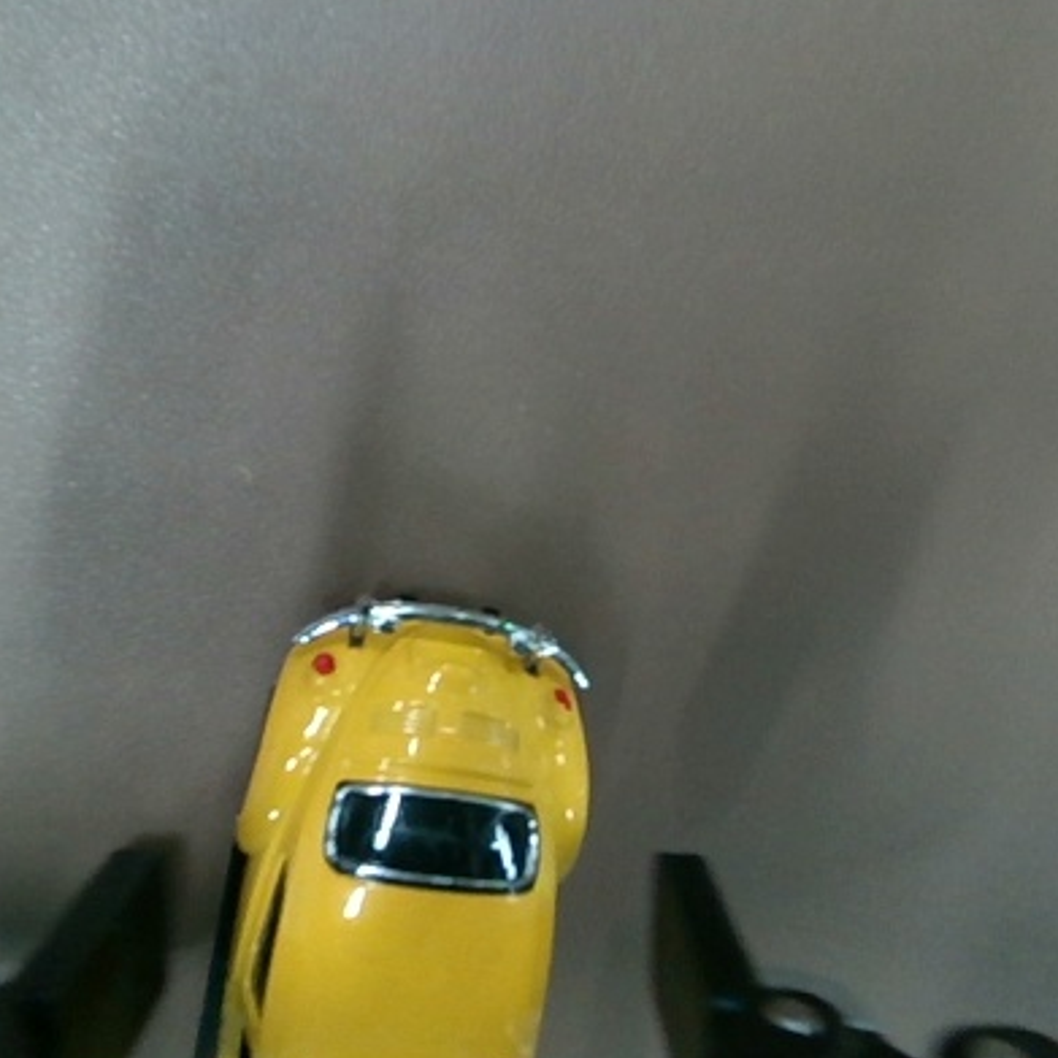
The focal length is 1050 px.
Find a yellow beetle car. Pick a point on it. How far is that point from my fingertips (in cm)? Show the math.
Where the fingertips would meet: at (410, 892), depth: about 16.4 cm
Yellow beetle car: at (418, 796), depth: about 12.3 cm
Forward = object depth - fingertip depth = 12.3 - 16.4 = -4.1 cm
Right of the fingertips: about 0.3 cm
Down from the fingertips: about -2.7 cm
Total distance = sqrt(forward^2 + right^2 + down^2) = sqrt((-4.1)^2 + 0.3^2 + (-2.7)^2) = 4.9 cm
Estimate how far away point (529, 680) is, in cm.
13.4
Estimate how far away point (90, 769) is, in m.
0.144
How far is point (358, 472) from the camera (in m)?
0.141
